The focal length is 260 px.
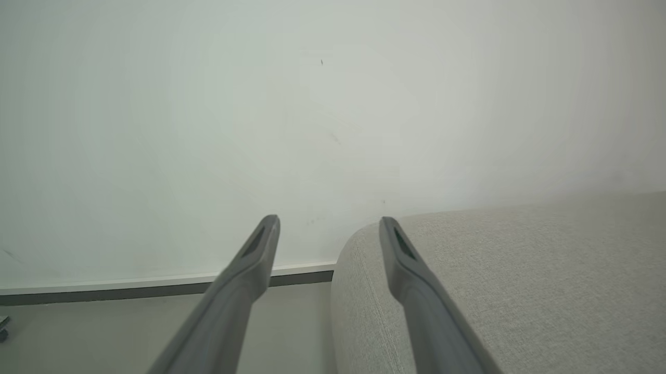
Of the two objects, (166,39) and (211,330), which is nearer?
(211,330)

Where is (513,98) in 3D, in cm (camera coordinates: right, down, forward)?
(43.1, -25.7, 58.9)

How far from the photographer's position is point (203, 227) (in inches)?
25.97

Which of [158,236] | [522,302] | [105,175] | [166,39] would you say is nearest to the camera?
[522,302]

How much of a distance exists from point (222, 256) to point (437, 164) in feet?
2.042

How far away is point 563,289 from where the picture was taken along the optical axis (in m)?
0.247

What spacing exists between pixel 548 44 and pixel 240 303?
79.4cm

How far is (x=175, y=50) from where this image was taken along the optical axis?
19.21 inches

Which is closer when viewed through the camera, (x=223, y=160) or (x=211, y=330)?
(x=211, y=330)

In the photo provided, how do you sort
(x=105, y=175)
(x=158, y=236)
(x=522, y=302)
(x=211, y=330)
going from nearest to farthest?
(x=211, y=330)
(x=522, y=302)
(x=105, y=175)
(x=158, y=236)

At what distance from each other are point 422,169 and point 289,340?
53.4 cm

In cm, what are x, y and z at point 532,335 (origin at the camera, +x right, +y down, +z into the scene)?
(17.3, 11.1, 21.2)

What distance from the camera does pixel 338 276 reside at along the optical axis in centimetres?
41.5

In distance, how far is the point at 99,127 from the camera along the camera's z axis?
0.531m

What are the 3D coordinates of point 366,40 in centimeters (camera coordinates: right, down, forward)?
(7.1, -34.0, 51.2)

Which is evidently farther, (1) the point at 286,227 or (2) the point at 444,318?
(1) the point at 286,227

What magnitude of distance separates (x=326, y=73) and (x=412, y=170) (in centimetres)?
30.8

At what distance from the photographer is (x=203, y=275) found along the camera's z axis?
71.8cm

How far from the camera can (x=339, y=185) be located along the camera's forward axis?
64.7 cm

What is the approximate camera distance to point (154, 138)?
1.820 ft

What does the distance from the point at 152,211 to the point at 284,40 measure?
50.7 cm

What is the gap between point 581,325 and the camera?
21.0 cm

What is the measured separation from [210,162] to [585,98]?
927 millimetres
